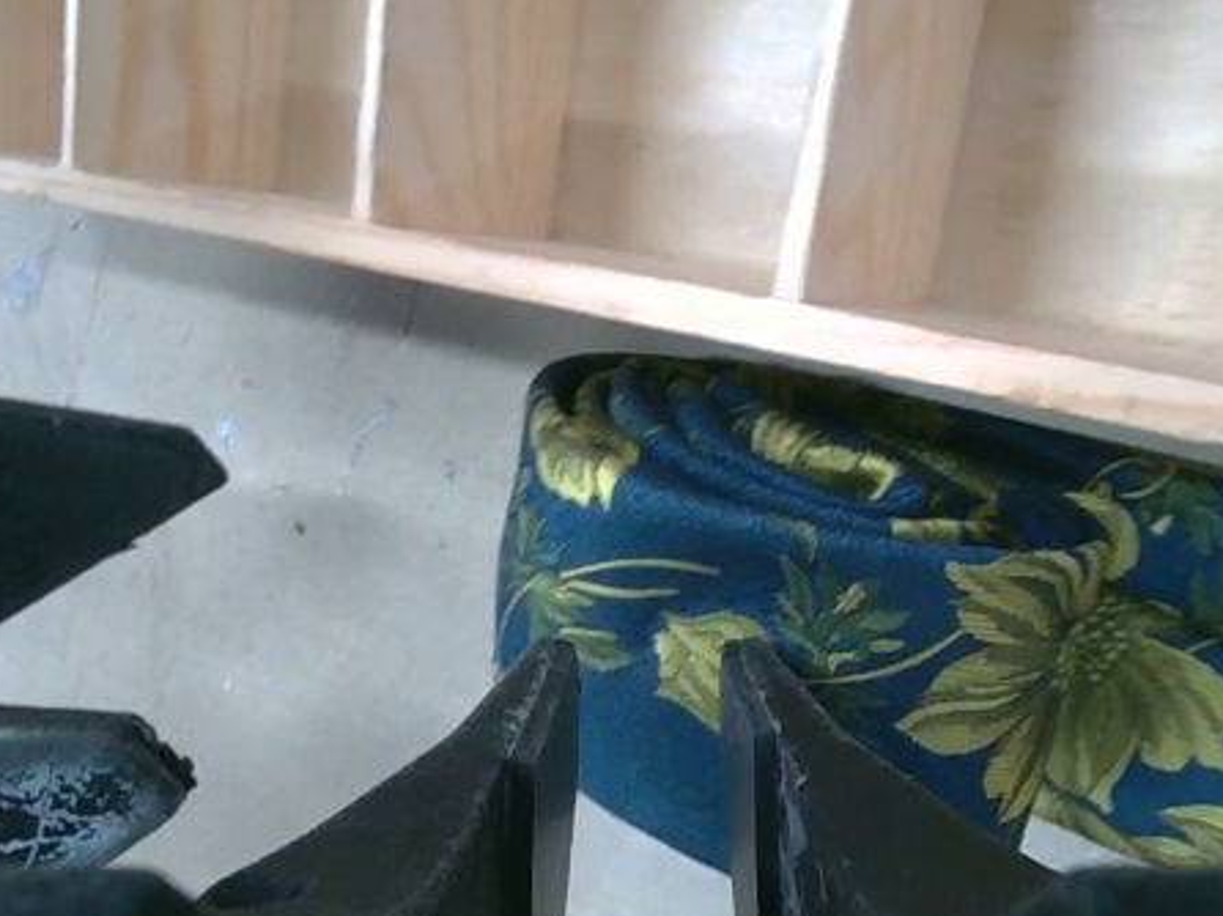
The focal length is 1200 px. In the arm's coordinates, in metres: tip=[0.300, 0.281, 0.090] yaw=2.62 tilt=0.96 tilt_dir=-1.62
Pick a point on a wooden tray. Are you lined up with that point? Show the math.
Wooden tray: pixel (1109, 141)
Going straight down, the gripper lands at: (704, 643)
Offset right in the picture ≈ 0.039 m
Offset up in the picture ≈ 0.072 m
Picture right, in the arm's axes = (cos(yaw), sin(yaw)) = (cos(2.62), sin(2.62)) = (-0.867, 0.498)
Picture up, in the arm's axes = (-sin(yaw), cos(yaw)) = (-0.498, -0.867)
Move = offset right * picture right + offset up * picture up = 0.039 * (-0.867, 0.498) + 0.072 * (-0.498, -0.867) = (-0.070, -0.043) m
Goal = tip + move = (0.300, 0.281) + (-0.070, -0.043) = (0.230, 0.238) m
Length of the move = sqrt((-0.070)^2 + (-0.043)^2) = 0.082 m
Lined up (within 0.02 m)? 0.082 >= 0.02, so no
